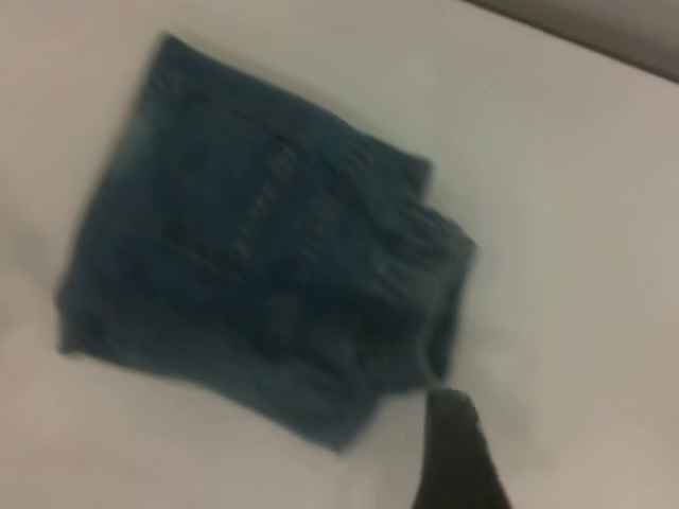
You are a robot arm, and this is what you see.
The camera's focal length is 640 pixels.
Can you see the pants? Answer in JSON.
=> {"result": true}
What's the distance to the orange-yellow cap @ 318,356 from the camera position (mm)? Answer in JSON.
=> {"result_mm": null}
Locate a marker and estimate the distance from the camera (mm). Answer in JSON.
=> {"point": null, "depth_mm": null}
